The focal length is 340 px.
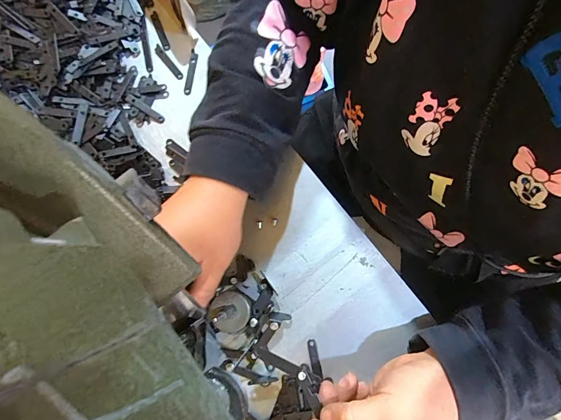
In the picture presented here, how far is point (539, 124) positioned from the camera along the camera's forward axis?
0.206 m

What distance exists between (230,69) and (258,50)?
28 mm

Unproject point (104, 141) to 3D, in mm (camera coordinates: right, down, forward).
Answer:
(-195, -76, 372)

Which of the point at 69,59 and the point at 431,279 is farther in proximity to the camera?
the point at 431,279

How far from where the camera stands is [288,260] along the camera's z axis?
13.53 inches

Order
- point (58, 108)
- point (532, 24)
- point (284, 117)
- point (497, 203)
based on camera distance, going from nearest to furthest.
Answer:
point (532, 24), point (497, 203), point (284, 117), point (58, 108)

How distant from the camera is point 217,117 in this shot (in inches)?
11.01

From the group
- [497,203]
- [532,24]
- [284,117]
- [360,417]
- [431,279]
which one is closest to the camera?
[532,24]

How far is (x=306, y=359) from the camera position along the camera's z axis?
32.8cm

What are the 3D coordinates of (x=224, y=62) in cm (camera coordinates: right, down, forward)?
(-5.0, -13.0, 29.6)

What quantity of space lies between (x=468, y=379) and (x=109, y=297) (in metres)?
0.247

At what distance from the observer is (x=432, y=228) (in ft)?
1.170

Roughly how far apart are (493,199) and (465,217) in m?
0.045

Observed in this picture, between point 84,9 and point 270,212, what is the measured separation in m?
0.332

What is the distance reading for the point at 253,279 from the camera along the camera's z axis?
0.340 m

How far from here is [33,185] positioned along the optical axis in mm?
130

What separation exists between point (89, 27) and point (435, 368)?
49.4 centimetres

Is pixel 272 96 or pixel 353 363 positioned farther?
pixel 353 363

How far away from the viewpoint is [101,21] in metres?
0.398

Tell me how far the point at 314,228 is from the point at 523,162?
0.605 ft

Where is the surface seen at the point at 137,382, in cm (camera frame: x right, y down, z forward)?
(-3.7, 4.4, 8.6)

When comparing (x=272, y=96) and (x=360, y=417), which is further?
(x=272, y=96)

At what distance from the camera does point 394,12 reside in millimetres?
219
